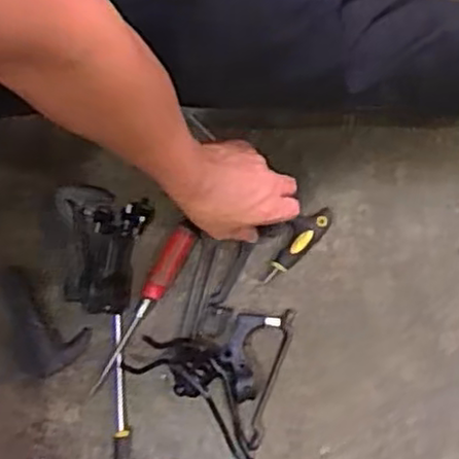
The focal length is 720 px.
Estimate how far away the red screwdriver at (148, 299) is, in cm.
75.2
